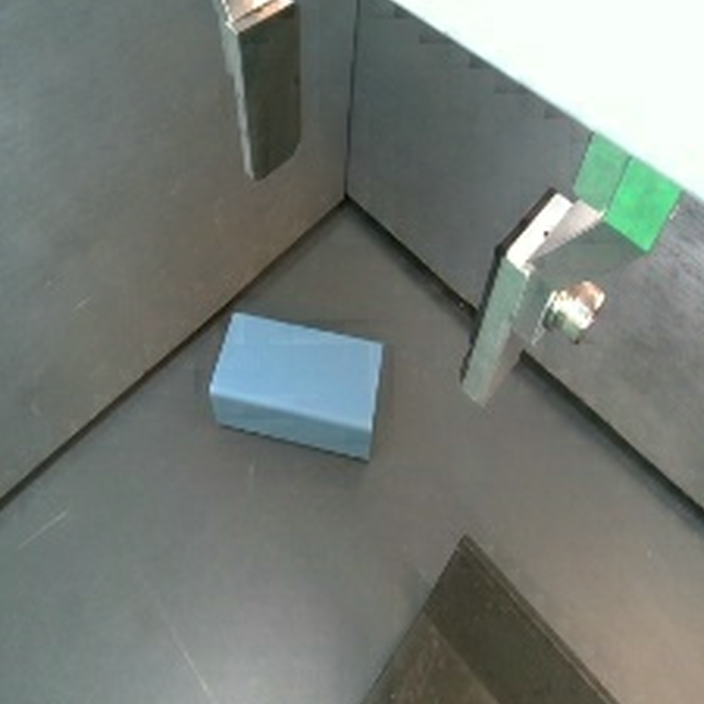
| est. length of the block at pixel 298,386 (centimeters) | 10 |
